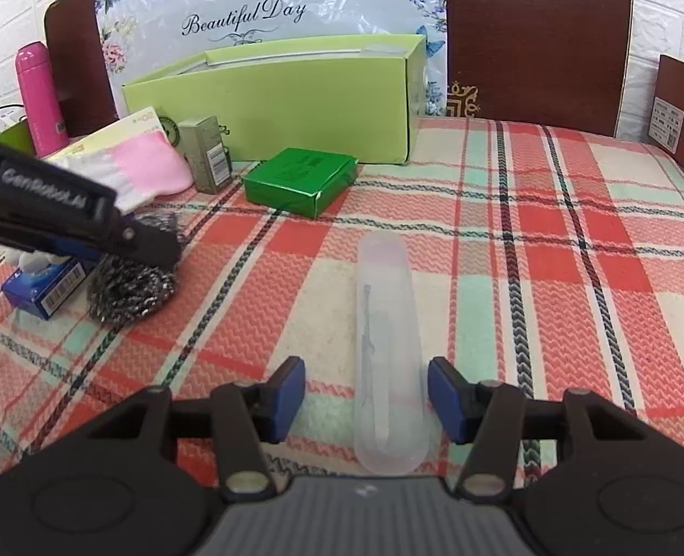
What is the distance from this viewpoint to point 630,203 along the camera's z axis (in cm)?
24.8

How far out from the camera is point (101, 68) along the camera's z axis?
0.472 m

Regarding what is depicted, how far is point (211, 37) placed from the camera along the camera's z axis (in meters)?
0.417

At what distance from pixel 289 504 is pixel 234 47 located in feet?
1.626

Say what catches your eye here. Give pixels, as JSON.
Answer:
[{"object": "clear tube", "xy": [390, 346]}]

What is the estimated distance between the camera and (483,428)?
0.074 m

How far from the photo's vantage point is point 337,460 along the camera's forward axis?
132 millimetres

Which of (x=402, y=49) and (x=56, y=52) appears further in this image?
(x=56, y=52)

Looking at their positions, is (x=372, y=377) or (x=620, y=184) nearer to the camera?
(x=372, y=377)

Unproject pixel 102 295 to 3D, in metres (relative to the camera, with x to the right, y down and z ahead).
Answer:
(-0.128, 0.010, 0.188)

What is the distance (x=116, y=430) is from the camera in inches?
2.91

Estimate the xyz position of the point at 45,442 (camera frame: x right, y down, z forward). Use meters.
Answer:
(-0.136, 0.075, 0.136)

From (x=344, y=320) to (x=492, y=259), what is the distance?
0.093 m

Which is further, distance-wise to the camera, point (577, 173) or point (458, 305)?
point (577, 173)

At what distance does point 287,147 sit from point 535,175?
0.202m

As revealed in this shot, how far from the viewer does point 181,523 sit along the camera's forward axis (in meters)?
0.046

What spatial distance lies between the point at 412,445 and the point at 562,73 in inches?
16.26

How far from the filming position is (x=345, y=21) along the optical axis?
1.232 feet
